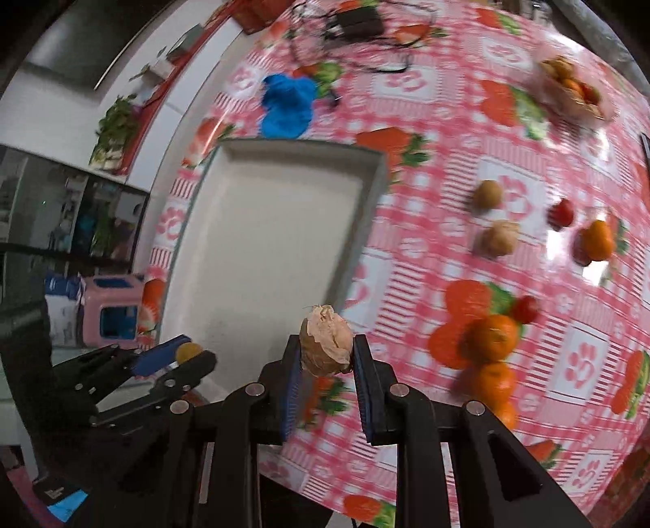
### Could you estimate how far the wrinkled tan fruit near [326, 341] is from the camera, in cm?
Looking through the camera, the wrinkled tan fruit near [326, 341] is about 11.1 centimeters away.

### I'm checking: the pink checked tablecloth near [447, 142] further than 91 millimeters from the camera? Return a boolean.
True

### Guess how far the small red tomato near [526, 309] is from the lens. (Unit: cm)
The camera is separated from the small red tomato near [526, 309] by 14.7 centimeters.

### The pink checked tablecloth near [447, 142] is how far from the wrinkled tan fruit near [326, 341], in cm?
The direct distance between the wrinkled tan fruit near [326, 341] and the pink checked tablecloth near [447, 142] works out to 21.0 centimeters.

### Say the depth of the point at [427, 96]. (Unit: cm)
Looking through the camera, the point at [427, 96] is about 20.0 centimeters away.

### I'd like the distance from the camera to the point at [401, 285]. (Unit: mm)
The distance from the camera to the point at [401, 285] is 200 millimeters.

